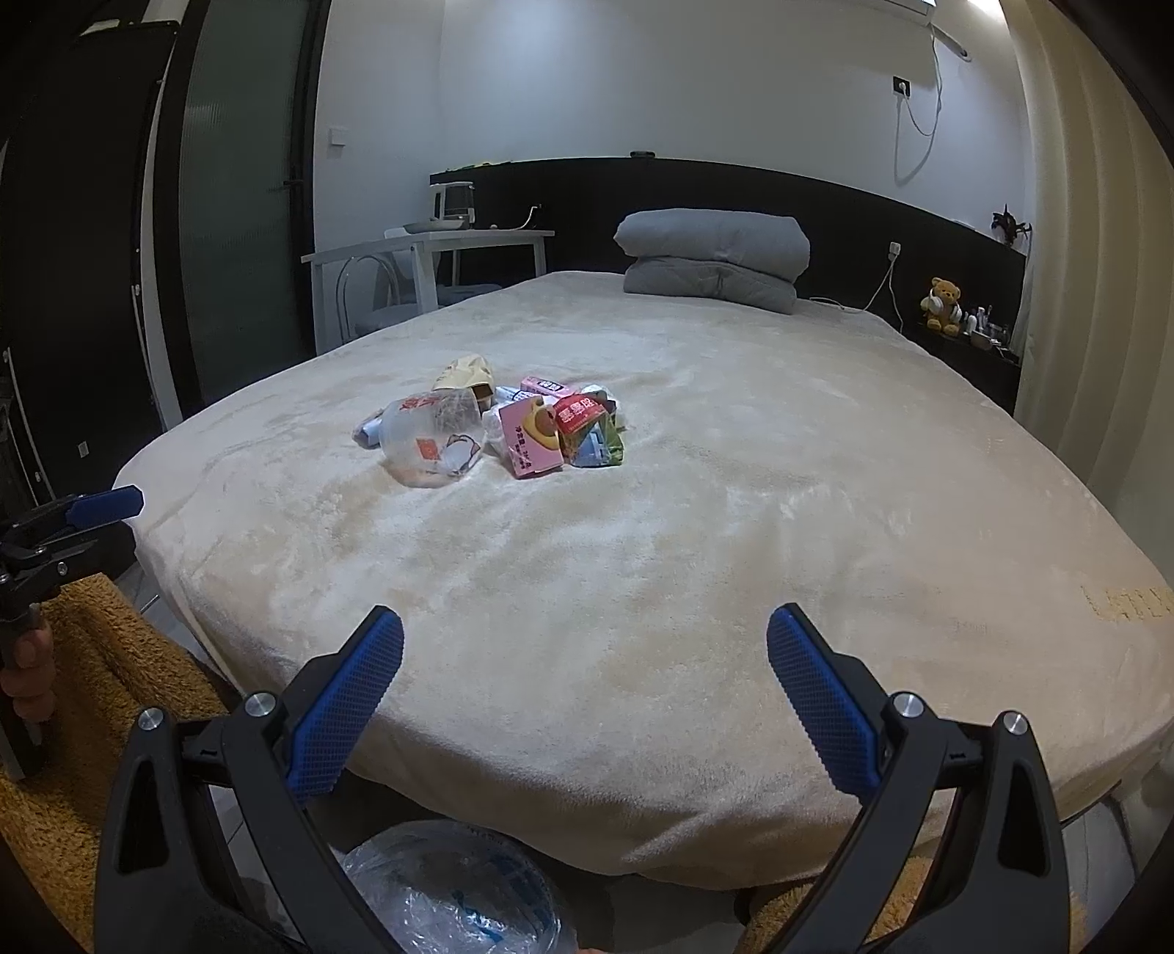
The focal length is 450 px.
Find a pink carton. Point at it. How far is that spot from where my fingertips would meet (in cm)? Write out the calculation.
Where the fingertips would meet: pixel (584, 611), depth ≈ 12.9 cm
Pink carton: pixel (532, 435), depth ≈ 36.6 cm
Forward = object depth - fingertip depth = 36.6 - 12.9 = 23.7 cm
Right of the fingertips ≈ -4.1 cm
Down from the fingertips ≈ -7.9 cm
Total distance = √(forward² + right² + down²) = √(23.7² + (-4.1)² + (-7.9)²) = 25.3 cm
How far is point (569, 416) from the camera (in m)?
0.38
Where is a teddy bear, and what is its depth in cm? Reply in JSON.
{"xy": [943, 316], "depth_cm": 138.5}
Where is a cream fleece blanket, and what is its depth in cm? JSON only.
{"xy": [585, 697], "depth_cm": 22.1}
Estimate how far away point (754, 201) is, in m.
1.55
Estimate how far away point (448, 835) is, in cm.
40.2
